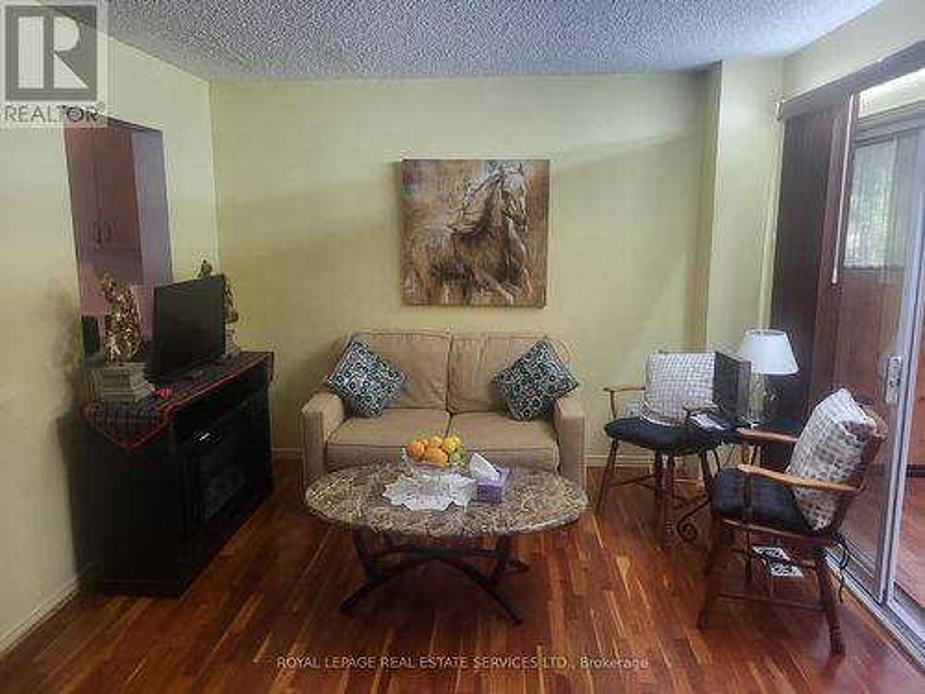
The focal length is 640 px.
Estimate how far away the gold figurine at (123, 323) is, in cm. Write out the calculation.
Opposite edges: (108, 275), (114, 361)
Actual size ~ 37.7 cm
Size in the image = sqrt((114 - 108)**2 + (361 - 275)**2) = 86 px
Depth = focal length * actual size / size in the image = 640 * 37.7 / 86 = 280.6 cm
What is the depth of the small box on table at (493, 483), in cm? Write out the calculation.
Opposite edges: (492, 464), (492, 503)
Actual size ~ 15.6 cm
Size in the image = 503 - 464 = 39 px
Depth = focal length * actual size / size in the image = 640 * 15.6 / 39 = 256.0 cm
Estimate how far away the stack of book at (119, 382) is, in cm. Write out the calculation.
Opposite edges: (93, 391), (154, 386)
Actual size ~ 26.4 cm
Size in the image = sqrt((154 - 93)**2 + (391 - 386)**2) = 61 px
Depth = focal length * actual size / size in the image = 640 * 26.4 / 61 = 277.0 cm
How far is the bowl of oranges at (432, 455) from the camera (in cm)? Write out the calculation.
Opposite edges: (401, 456), (462, 453)
Actual size ~ 24.9 cm
Size in the image = sqrt((462 - 401)**2 + (456 - 453)**2) = 61 px
Depth = focal length * actual size / size in the image = 640 * 24.9 / 61 = 261.2 cm
